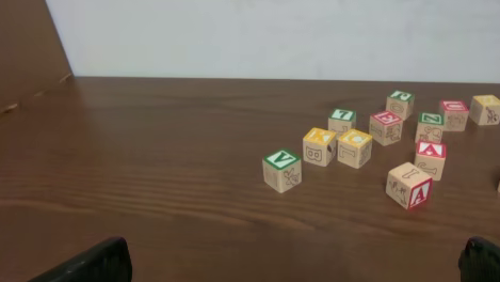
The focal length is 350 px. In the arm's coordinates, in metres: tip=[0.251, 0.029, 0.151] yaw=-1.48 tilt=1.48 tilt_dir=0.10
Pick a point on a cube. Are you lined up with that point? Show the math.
Cube: pixel (281, 166)
Spot straight below the gripper: below the image
Offset right in the image ≈ -0.014 m
Offset up in the image ≈ 0.222 m
Image right, in the arm's axes = (cos(yaw), sin(yaw)) = (cos(-1.48), sin(-1.48)) = (0.091, -0.996)
Image up, in the arm's axes = (-sin(yaw), cos(yaw)) = (0.996, 0.091)
Move = offset right × image right + offset up × image up = -0.014 × (0.091, -0.996) + 0.222 × (0.996, 0.091) = (0.220, 0.034) m
New position = tip + move = (0.251, 0.029) + (0.220, 0.034) = (0.471, 0.063) m
Length of the move = √(0.220² + 0.034²) = 0.223 m
Lined up (within 0.02 m)? 0.223 ≥ 0.02, so no
